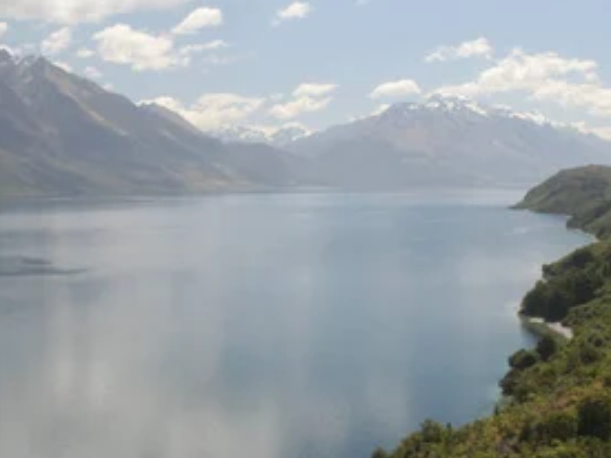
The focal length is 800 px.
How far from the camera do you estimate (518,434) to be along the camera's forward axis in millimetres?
45521

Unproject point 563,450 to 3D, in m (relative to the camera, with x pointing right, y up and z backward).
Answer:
(11.25, -9.75, -36.41)

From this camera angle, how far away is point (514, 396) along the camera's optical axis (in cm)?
7905

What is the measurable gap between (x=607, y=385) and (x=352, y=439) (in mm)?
36946

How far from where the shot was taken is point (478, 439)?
50.5 meters

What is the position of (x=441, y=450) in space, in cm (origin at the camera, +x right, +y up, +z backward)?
(898, -1489, -5486)

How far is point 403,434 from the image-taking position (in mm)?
81057

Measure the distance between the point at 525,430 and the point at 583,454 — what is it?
1034 centimetres

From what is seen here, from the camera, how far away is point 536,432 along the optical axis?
43.8 meters

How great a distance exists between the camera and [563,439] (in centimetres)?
4080

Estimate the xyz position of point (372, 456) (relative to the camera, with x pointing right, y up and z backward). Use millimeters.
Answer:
(5439, -19136, -67961)

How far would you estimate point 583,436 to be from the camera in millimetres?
40238

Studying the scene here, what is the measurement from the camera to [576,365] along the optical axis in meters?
76.1

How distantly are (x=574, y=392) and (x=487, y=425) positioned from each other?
7136 mm

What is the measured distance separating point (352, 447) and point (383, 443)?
131 inches

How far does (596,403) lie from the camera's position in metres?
42.7
